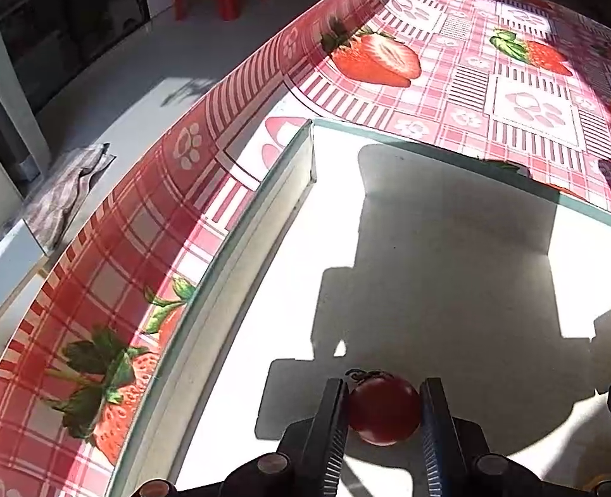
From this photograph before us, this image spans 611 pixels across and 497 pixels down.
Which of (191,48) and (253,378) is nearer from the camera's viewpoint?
(253,378)

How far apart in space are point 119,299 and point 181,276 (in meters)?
0.028

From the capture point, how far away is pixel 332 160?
0.172 m

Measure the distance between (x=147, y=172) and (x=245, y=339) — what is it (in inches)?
2.77

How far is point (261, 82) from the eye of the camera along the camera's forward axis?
186mm

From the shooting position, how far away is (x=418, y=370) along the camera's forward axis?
0.129 m

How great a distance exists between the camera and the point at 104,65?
1.456 m

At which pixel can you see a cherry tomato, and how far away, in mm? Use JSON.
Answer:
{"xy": [383, 409], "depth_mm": 106}

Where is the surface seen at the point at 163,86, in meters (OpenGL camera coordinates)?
(-0.548, 0.598, -1.301)

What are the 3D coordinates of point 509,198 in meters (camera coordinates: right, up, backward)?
(0.084, 0.023, -0.147)

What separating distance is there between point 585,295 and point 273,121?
0.571ft

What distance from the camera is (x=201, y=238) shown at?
0.158 m

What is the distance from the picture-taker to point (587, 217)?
0.135m

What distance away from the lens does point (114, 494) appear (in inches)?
3.22

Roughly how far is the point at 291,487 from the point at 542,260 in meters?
0.145

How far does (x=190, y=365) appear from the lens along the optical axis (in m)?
0.116

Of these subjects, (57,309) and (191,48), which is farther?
(191,48)

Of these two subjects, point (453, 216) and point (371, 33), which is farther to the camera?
point (371, 33)
